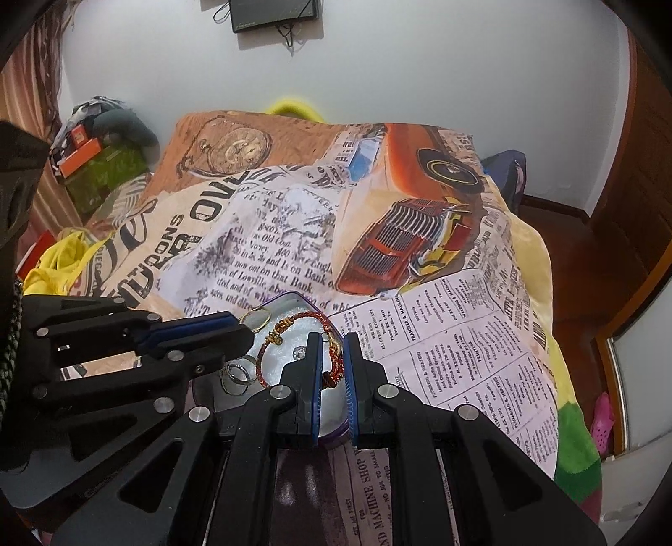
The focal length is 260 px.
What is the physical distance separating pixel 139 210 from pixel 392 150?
546mm

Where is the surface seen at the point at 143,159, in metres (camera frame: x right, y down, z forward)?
(-1.204, -0.777, 1.255)

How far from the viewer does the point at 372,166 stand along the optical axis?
0.488 m

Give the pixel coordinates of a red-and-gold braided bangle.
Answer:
(269, 346)

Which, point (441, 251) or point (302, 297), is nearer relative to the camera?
point (302, 297)

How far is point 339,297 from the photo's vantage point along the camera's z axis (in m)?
0.203

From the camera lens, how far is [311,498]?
0.103 m

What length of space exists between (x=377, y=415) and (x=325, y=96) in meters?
1.311

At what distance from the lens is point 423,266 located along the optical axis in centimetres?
22.5

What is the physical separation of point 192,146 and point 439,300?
558 mm

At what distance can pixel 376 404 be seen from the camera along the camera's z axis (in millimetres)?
75

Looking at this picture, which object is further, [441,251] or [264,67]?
[264,67]

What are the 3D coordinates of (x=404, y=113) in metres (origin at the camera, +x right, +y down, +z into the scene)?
(0.372, -0.796, 1.034)

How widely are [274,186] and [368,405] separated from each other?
0.246 metres

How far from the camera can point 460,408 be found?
6.5 cm

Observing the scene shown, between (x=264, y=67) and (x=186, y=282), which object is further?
(x=264, y=67)

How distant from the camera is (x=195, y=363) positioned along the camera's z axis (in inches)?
3.69

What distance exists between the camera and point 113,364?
15.1 cm
